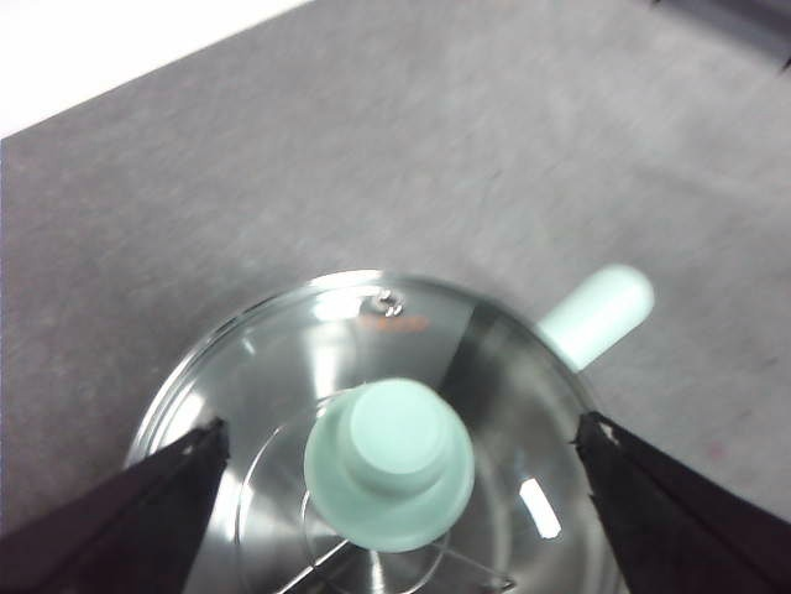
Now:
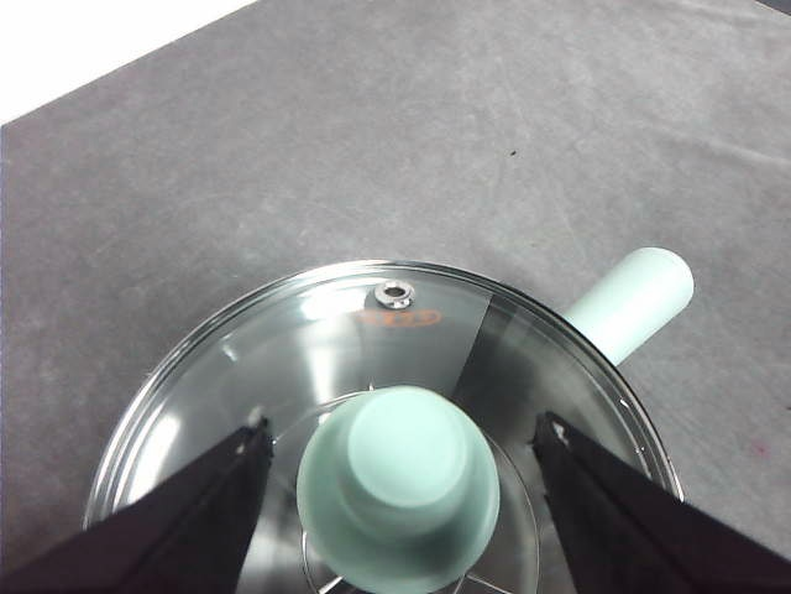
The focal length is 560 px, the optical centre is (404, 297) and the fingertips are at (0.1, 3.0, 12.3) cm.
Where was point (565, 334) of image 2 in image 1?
[540, 343]
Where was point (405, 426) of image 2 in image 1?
[397, 410]
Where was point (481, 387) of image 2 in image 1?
[462, 384]
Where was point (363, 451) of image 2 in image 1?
[363, 429]
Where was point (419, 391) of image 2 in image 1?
[409, 382]
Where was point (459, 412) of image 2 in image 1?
[442, 401]
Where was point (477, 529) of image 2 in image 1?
[455, 494]
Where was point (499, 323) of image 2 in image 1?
[481, 330]
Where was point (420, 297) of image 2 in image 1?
[411, 306]
